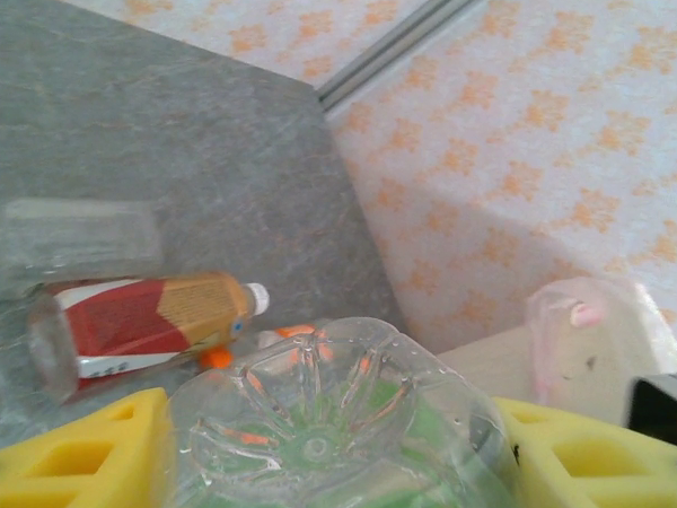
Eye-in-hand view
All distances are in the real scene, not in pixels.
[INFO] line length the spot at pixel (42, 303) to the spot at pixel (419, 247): 52.6 cm.
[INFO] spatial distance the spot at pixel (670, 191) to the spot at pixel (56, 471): 61.5 cm.
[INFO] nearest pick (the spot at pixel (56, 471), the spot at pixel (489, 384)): The spot at pixel (56, 471).
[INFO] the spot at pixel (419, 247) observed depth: 69.2 cm.
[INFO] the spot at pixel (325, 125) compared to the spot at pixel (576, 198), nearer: The spot at pixel (576, 198).
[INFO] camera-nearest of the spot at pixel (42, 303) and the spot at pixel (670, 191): The spot at pixel (42, 303).
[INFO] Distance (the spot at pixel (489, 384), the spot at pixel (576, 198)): 28.7 cm.
